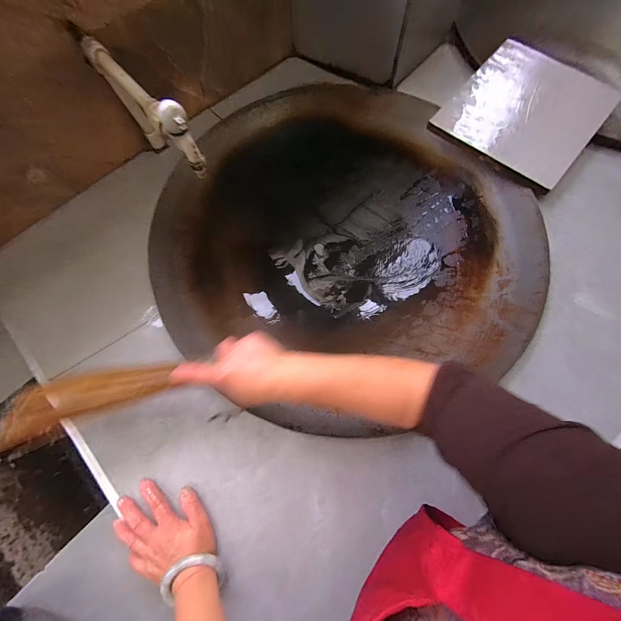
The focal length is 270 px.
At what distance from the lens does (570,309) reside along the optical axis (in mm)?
492

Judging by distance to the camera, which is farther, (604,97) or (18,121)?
(604,97)

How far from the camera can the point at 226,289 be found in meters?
0.601

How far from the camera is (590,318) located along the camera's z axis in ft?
1.565

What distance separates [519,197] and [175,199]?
0.717m

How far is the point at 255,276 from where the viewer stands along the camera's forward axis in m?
0.659

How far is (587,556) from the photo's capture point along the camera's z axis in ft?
0.554

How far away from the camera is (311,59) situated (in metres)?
0.699

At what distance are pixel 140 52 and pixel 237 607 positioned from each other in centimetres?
90.5

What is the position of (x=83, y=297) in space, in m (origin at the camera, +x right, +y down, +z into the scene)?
(-0.483, -0.027, 0.569)

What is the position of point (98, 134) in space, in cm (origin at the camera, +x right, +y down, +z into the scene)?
(-42.7, -35.4, 53.9)

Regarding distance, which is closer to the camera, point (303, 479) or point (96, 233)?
point (303, 479)

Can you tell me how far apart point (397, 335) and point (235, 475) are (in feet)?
1.410

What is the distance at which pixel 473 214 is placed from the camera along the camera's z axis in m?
0.635

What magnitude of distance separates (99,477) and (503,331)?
2.349ft

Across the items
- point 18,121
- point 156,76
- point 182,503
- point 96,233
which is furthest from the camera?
point 96,233

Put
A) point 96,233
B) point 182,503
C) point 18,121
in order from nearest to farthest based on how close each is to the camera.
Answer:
point 182,503 < point 18,121 < point 96,233

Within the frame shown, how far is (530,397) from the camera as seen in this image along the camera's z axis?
461 millimetres

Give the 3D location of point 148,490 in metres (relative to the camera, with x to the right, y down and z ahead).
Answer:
(-0.238, 0.264, 0.392)

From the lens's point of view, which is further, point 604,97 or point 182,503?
point 604,97

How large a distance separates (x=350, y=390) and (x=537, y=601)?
180mm

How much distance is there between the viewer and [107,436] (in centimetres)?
42.4

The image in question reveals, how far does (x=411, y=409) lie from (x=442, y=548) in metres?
0.111
